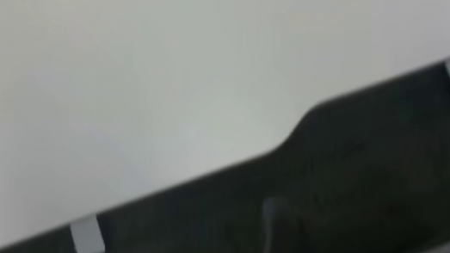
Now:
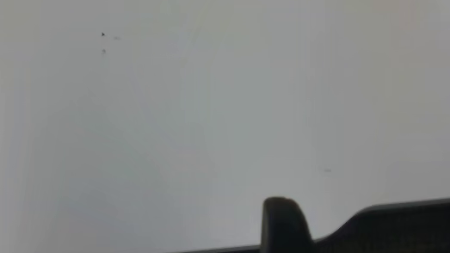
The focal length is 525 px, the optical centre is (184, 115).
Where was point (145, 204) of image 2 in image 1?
[89, 156]
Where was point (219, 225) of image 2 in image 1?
[170, 160]
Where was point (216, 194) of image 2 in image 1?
[160, 130]
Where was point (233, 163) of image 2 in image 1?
[171, 92]
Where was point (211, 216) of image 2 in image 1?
[159, 153]
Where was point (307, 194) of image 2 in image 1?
[252, 108]
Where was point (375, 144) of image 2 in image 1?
[311, 40]
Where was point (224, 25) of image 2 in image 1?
out of view
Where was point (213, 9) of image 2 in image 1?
out of view
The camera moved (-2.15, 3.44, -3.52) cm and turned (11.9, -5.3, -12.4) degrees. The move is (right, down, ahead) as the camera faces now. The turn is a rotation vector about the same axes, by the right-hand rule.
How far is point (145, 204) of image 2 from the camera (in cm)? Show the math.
Match in image 1: (89, 156)
Lens distortion: small
With the camera's turn undone = (89, 156) rotated by (-11.9, 5.3, 12.4) degrees = (117, 250)
Disparity in y = 250 - 204 = 46 px
Pixels from centre = 250 - 115 = 135 px
Depth = (focal length * move down - pixels from centre * move ahead) / disparity = (525 * 3.44 - 135 * (-3.52)) / 46 = (1806 - (-475.2)) / 46 = 2281.2 / 46 = 49.6 cm
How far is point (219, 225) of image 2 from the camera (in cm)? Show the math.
Match in image 1: (170, 160)
Lens distortion: small
With the camera's turn undone = (170, 160) rotated by (-11.9, 5.3, 12.4) degrees = (197, 274)
Disparity in y = 274 - 225 = 49 px
Pixels from centre = 274 - 115 = 159 px
Depth = (focal length * move down - pixels from centre * move ahead) / disparity = (525 * 3.44 - 159 * (-3.52)) / 49 = (1806 - (-559.68)) / 49 = 2365.68 / 49 = 48.3 cm
